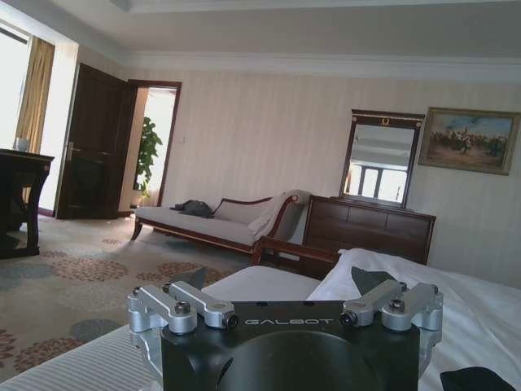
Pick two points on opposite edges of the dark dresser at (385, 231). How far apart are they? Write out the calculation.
True size ≈ 114.8 cm
Endpoints: (307, 220), (431, 238)
Size in the image = √((431 − 307)² + (238 − 220)²) = 125 px
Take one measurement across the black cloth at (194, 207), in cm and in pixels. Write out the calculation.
True size ≈ 47.6 cm
Endpoints: (176, 204), (212, 211)
Size in the image = √((212 − 176)² + (211 − 204)²) = 37 px
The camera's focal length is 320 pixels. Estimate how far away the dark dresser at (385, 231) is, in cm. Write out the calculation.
Distance from the camera = focal length × true size / size in the image = 320 × 114.8 / 125 = 293.9 cm
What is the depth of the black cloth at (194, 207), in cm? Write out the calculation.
Distance from the camera = focal length × true size / size in the image = 320 × 47.6 / 37 = 411.7 cm
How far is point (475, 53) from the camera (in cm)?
310.5
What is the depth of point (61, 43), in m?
4.094
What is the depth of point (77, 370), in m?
0.627
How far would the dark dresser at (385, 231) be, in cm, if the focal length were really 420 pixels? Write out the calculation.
Distance from the camera = focal length × true size / size in the image = 420 × 114.8 / 125 = 385.7 cm
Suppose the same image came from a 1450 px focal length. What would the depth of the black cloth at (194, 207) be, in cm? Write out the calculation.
Distance from the camera = focal length × true size / size in the image = 1450 × 47.6 / 37 = 1865.4 cm
